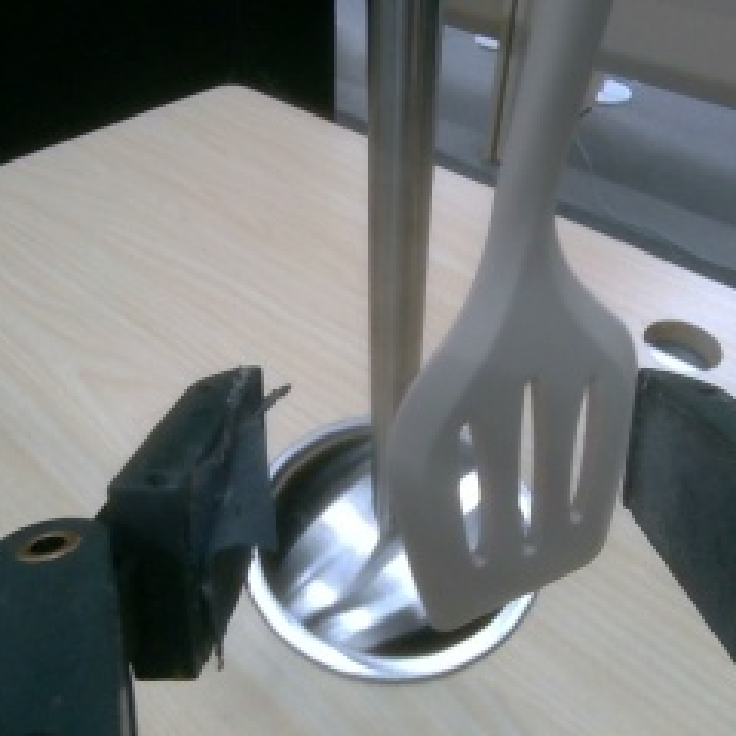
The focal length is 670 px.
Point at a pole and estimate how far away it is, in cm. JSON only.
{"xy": [400, 231], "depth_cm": 18.8}
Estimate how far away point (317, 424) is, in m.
0.371
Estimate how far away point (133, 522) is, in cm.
6.9
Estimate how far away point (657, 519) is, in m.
0.093
